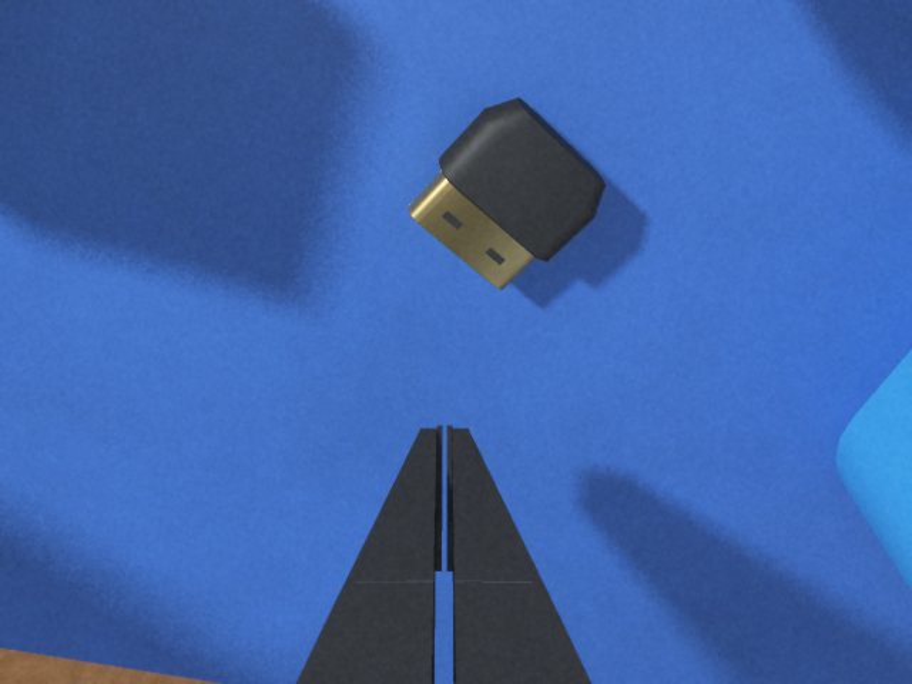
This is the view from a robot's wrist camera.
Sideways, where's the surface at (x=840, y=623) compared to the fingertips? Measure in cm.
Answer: right by 11.7
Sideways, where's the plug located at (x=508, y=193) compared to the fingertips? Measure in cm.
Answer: right by 1.3
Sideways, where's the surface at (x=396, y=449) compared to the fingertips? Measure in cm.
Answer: left by 1.2
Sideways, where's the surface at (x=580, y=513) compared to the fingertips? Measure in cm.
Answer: right by 3.6
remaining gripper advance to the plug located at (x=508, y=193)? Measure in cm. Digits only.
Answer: 2.0
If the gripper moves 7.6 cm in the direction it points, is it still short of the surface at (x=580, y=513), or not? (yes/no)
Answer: no
